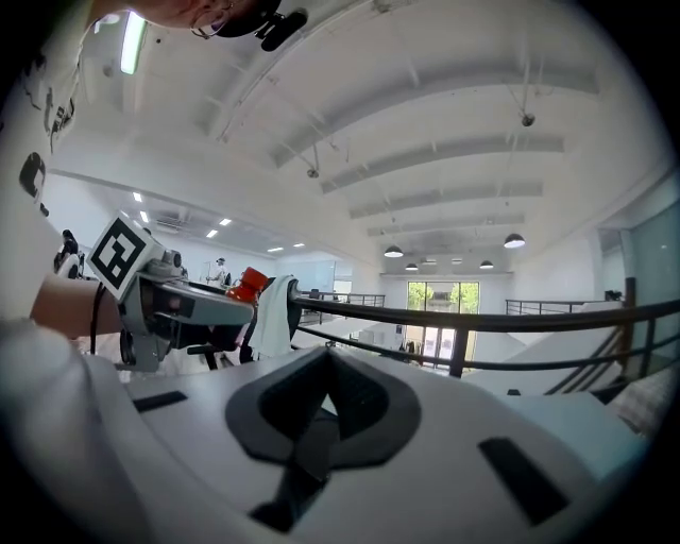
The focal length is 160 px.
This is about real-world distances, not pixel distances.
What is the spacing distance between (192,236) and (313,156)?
490.0 centimetres

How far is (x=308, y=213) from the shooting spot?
4.078 meters

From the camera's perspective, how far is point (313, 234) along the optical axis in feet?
13.955

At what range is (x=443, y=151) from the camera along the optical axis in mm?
2419

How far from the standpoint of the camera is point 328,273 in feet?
18.848

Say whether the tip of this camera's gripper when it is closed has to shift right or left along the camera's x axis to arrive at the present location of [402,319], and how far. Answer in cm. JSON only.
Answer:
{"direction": "right", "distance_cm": 33.4}

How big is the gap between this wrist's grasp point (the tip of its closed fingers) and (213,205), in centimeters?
348.4

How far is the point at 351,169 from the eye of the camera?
3.276 meters

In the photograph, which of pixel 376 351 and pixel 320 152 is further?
pixel 320 152

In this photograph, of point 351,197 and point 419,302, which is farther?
point 419,302

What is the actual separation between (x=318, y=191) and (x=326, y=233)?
3.874ft

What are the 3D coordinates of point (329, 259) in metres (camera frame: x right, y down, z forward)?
(-0.248, -0.394, 5.805)

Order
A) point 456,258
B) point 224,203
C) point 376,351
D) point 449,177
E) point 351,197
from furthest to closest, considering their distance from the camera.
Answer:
1. point 456,258
2. point 351,197
3. point 449,177
4. point 224,203
5. point 376,351

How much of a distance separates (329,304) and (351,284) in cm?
469.7

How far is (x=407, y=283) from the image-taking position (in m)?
6.119

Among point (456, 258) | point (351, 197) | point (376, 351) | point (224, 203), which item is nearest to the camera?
point (376, 351)

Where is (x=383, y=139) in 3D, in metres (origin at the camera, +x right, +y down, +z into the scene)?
(0.867, -2.453, 2.455)

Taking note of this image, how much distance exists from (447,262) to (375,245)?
2954mm

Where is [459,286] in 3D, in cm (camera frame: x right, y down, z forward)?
(463.8, 59.5, 519.0)

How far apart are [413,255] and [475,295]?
284.0cm

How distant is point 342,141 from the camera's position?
2545 millimetres

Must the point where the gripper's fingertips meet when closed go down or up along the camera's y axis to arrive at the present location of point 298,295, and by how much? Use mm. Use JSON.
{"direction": "down", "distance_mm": 105}

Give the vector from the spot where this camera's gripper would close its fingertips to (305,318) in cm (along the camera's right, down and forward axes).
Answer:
(-86.0, 127.1, 420.8)

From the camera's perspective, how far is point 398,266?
6380 mm

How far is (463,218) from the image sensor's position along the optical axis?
4.304 m

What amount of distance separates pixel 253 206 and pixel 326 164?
1.815 meters
